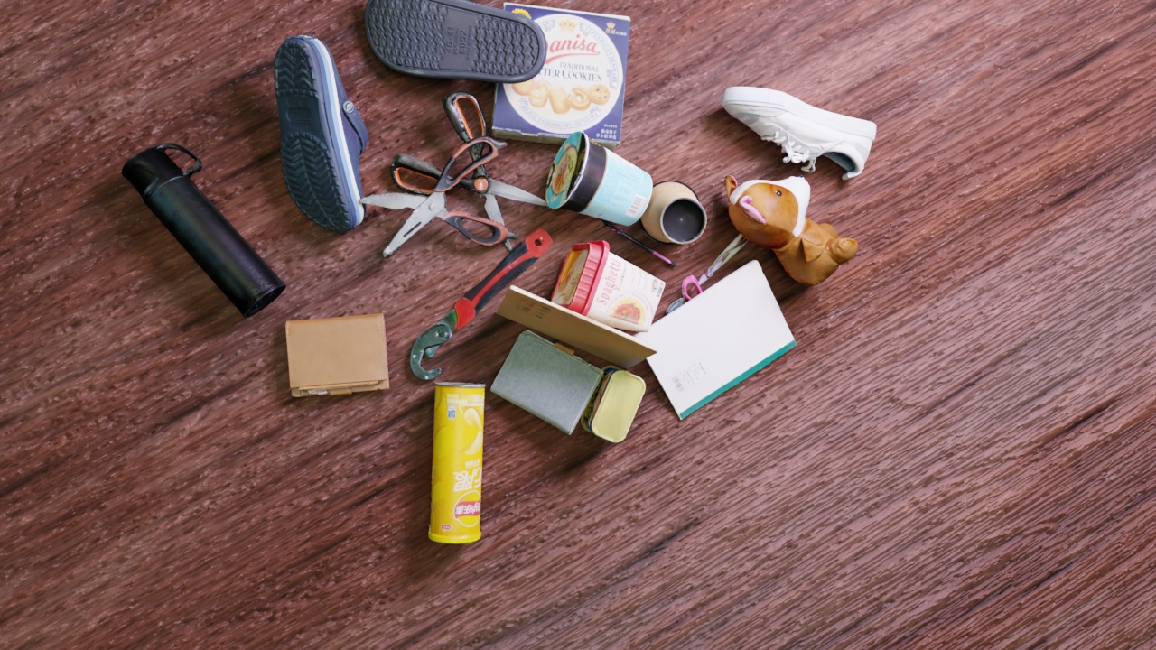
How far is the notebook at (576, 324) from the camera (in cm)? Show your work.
Opposite edges: (502, 299), (644, 359)
True span across the line of sight ≈ 20.9 cm
Span in pixels = √((644 - 502)² + (359 - 299)²) = 154 px
Focal length ≈ 830 px
Distance from the camera = focal length · true span / span in pixels = 830 · 20.9 / 154 = 112.6 cm
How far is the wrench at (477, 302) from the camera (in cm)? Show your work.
Opposite edges: (538, 229), (412, 375)
True span across the line of sight ≈ 27.1 cm
Span in pixels = √((538 - 412)² + (375 - 229)²) = 193 px
Distance from the camera = focal length · true span / span in pixels = 830 · 27.1 / 193 = 116.5 cm
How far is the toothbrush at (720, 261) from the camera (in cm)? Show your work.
Opposite edges: (669, 305), (746, 242)
True span across the line of sight ≈ 14.5 cm
Span in pixels = √((746 - 669)² + (305 - 242)²) = 99 px
Distance from the camera = focal length · true span / span in pixels = 830 · 14.5 / 99 = 121.6 cm
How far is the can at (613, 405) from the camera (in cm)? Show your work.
Opposite edges: (629, 371), (598, 437)
True span across the line of sight ≈ 10.2 cm
Span in pixels = √((629 - 598)² + (437 - 371)²) = 73 px
Distance from the camera = focal length · true span / span in pixels = 830 · 10.2 / 73 = 116.0 cm
